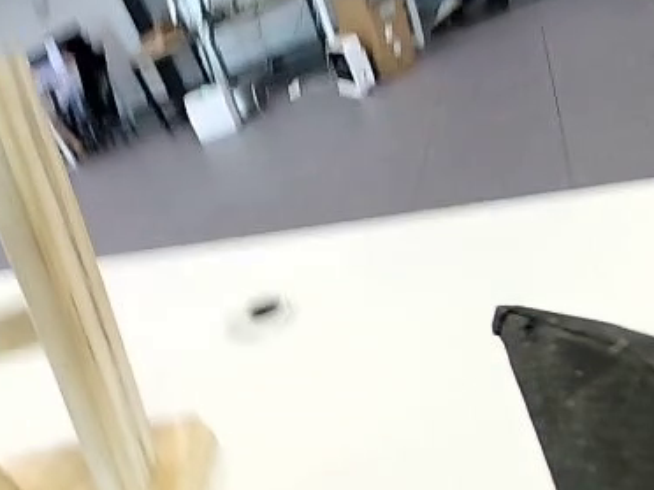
Between the surface at [364, 383] and the surface at [602, 464], the one more in the foreground is the surface at [602, 464].
For the surface at [559, 390] versus the surface at [370, 367], closer to the camera is the surface at [559, 390].
The camera sees the surface at [582, 422] at a depth of 0.080 m.
Taking depth into account, the surface at [370, 367] and the surface at [582, 422] are 0.260 m apart.
The distance from the camera to the surface at [628, 355] is 0.071 m.
From the lens, the surface at [563, 353] is about 0.085 m away.
